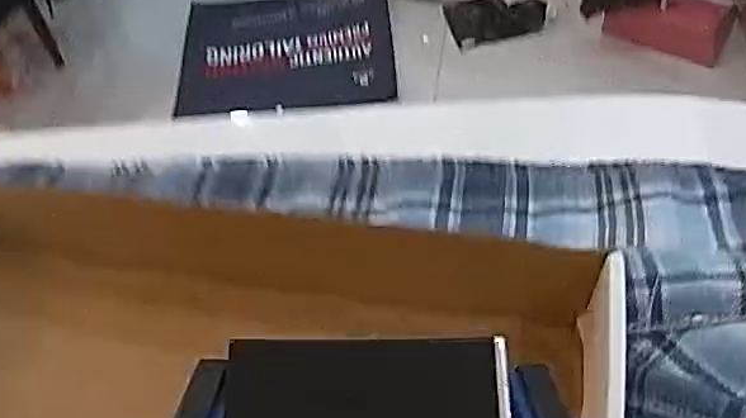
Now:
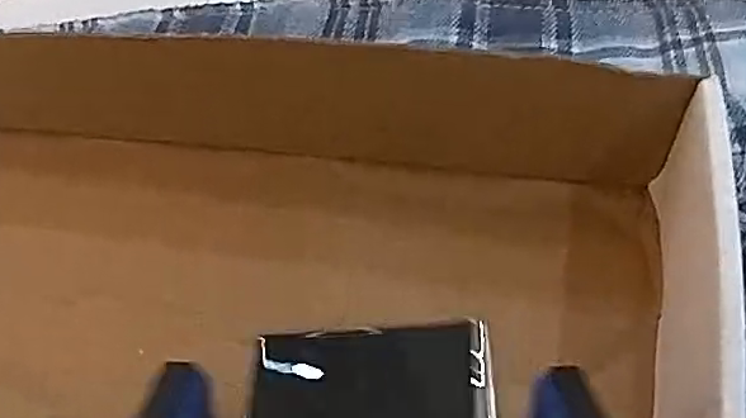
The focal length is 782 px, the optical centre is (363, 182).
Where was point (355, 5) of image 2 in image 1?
[359, 166]
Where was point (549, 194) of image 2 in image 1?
[502, 326]
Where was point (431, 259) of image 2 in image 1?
hidden
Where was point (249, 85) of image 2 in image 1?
[282, 243]
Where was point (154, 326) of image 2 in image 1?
hidden
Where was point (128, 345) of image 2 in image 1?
out of view
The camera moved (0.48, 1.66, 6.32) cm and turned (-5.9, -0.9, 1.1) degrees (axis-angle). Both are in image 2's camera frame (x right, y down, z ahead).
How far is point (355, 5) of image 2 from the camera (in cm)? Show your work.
Match in image 1: (359, 166)
Lens distortion: small
Without the rotation = (359, 166) rotated by (5.9, 0.9, -1.1) degrees = (370, 85)
Disparity in y = 85 - 5 = 80 px
Pixels from centre = 85 - 182 = -97 px
Depth = (focal length * move down - pixels from centre * move ahead) / disparity = (782 * 1.66 - (-97) * 6.32) / 80 = (1298.12 - (-613.04)) / 80 = 1911.16 / 80 = 23.9 cm
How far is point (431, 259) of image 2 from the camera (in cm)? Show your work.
Match in image 1: hidden, so can't triangulate
Depth by eye ~ 17.1 cm
